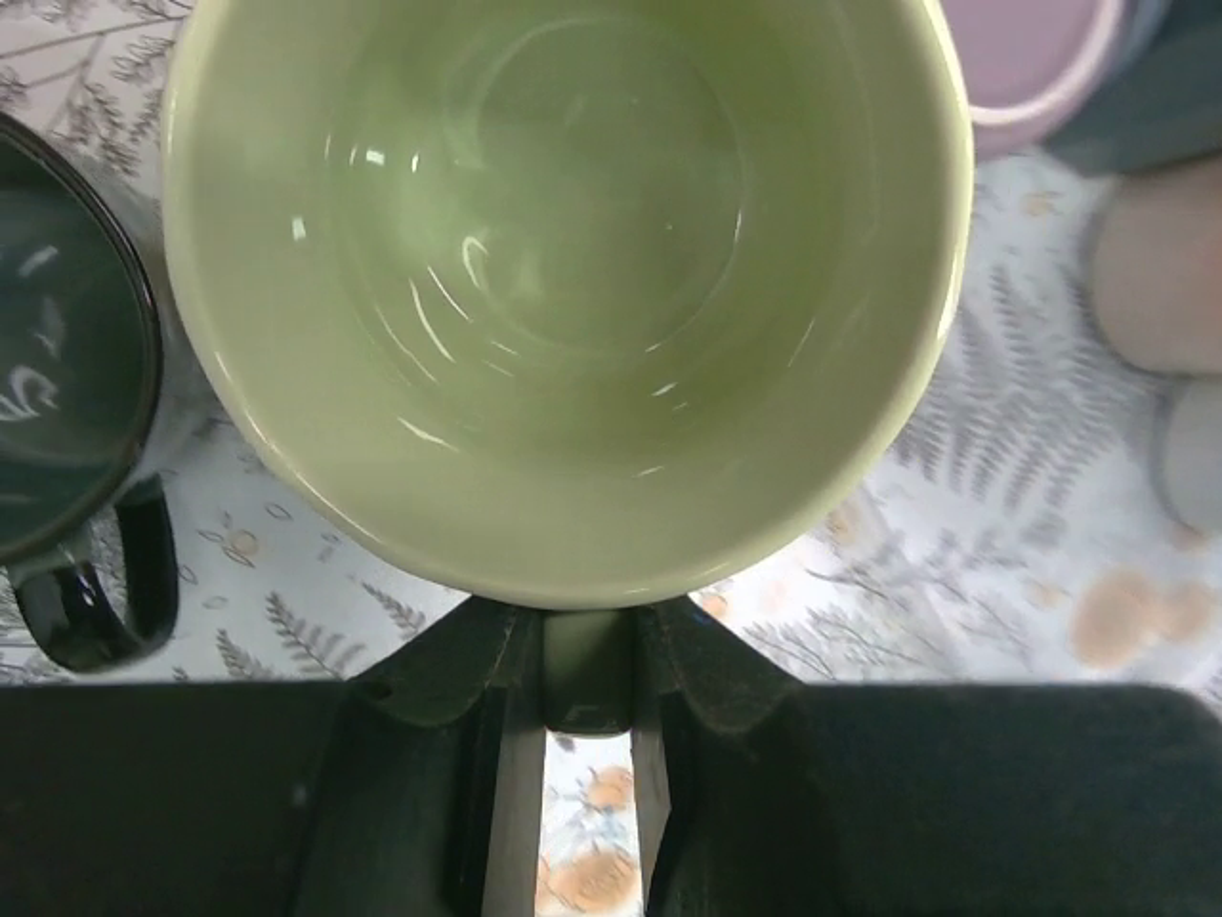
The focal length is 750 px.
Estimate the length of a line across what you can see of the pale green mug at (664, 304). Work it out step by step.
Actual size ≈ 9.1 cm
Opposite edges: (178, 304), (953, 304)
Size in the image = 953 − 178 = 775 px
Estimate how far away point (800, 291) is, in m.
0.11
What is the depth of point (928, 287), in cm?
8.7
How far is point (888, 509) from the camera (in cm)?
29.1
